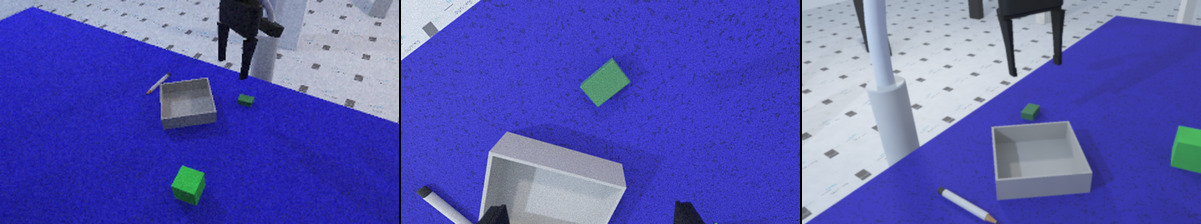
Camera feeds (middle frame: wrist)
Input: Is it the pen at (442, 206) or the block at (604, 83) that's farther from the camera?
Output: Probably the pen.
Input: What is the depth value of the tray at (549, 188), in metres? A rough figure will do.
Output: The camera is 0.23 metres from the tray at (549, 188).
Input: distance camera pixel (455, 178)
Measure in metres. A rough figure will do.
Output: Its depth is about 0.23 metres.
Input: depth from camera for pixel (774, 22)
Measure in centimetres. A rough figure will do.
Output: Approximately 17 centimetres.
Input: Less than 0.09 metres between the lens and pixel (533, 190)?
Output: no
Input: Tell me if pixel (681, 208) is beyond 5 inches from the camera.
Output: no
